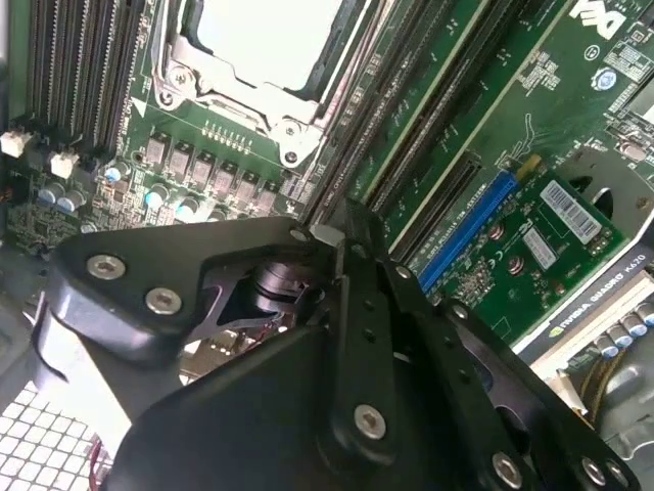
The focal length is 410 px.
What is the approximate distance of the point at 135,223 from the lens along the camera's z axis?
0.660ft

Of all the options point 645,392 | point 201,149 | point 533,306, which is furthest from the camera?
point 645,392

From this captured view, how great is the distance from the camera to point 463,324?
115mm

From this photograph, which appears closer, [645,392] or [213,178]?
[213,178]

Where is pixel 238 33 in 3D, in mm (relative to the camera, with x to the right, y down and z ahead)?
(-31, -75, 144)

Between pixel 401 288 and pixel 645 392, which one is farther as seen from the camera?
pixel 645 392

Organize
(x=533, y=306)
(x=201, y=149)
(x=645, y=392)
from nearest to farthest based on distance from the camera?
(x=533, y=306) < (x=201, y=149) < (x=645, y=392)

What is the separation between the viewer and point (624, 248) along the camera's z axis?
111 millimetres

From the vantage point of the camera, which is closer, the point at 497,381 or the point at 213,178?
the point at 497,381

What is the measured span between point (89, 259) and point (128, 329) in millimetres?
17

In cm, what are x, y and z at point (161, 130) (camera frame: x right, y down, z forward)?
(-7.0, -4.8, 17.3)

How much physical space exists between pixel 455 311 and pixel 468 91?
0.08 m

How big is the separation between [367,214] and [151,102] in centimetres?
10.0

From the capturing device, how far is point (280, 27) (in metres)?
0.14

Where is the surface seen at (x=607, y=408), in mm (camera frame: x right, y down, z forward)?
(153, 90, 217)

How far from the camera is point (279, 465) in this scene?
2.36 inches

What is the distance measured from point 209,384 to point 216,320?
0.03 meters

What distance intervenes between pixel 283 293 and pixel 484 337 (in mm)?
58

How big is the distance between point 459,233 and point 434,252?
0.02 metres

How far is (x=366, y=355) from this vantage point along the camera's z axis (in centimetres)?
8.0

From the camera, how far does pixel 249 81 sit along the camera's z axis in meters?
0.15

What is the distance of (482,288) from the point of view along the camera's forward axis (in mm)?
157

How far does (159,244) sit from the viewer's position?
0.09 meters
